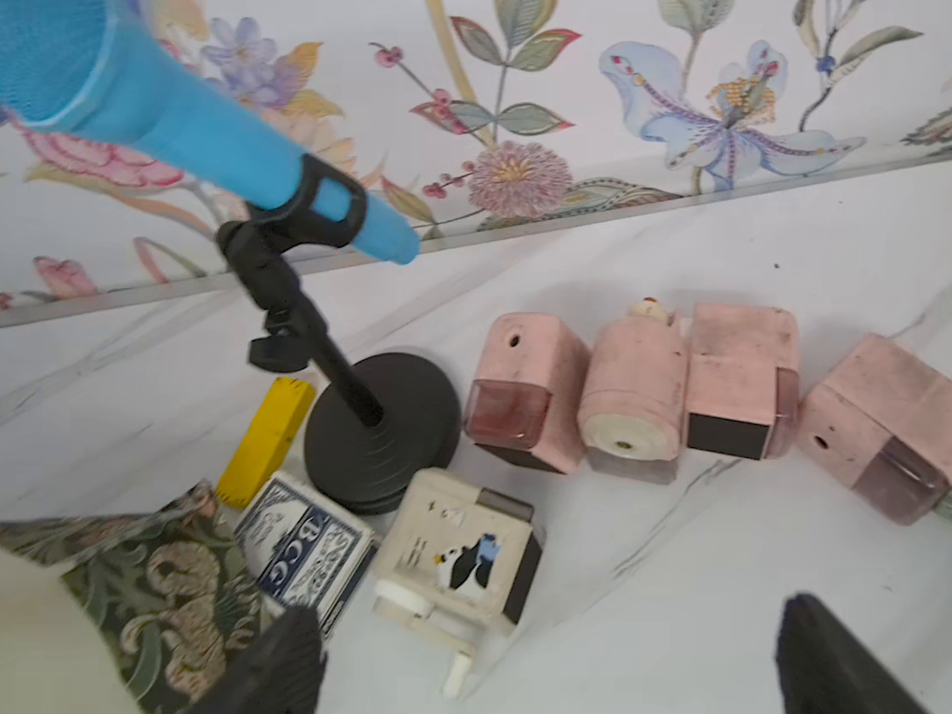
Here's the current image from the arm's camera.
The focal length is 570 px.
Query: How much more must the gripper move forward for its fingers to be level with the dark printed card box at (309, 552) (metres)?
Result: Approx. 0.189 m
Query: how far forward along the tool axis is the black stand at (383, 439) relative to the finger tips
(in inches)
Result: Approx. 9.6 in
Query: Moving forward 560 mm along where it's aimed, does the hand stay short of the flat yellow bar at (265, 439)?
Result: No
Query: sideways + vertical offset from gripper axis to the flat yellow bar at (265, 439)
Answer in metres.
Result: Left 0.197 m, down 0.161 m
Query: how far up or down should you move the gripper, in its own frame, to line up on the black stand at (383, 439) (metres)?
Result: Down 0.146 m
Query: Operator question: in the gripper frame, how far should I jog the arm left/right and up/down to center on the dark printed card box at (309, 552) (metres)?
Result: Left 0.143 m, down 0.184 m
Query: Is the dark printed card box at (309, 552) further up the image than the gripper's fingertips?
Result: Yes
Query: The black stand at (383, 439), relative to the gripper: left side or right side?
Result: Left
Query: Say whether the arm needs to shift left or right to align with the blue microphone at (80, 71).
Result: Left
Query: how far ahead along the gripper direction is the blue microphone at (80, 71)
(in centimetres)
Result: Approx. 12.0 cm
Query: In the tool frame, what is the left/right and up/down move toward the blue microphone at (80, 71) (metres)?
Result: Left 0.139 m, up 0.074 m
